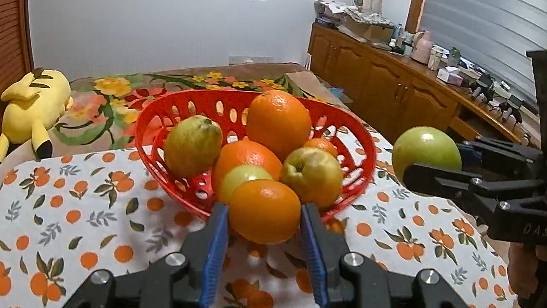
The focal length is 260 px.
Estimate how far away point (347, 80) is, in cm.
192.6
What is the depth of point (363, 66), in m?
1.737
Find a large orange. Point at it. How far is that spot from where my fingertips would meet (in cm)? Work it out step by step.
Where the fingertips would meet: at (266, 211), depth ≈ 13.1 cm
Large orange: at (279, 123), depth ≈ 28.7 cm
Forward = object depth - fingertip depth = 28.7 - 13.1 = 15.6 cm
Right of the fingertips ≈ 1.4 cm
Down from the fingertips ≈ -5.8 cm
Straight-line distance = √(forward² + right² + down²) = √(15.6² + 1.4² + (-5.8)²) = 16.7 cm
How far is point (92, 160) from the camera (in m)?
0.312
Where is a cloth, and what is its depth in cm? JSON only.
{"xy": [64, 217], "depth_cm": 22.5}
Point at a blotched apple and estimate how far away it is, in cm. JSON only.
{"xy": [311, 172], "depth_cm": 21.8}
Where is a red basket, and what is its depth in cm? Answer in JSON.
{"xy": [225, 108], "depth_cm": 35.5}
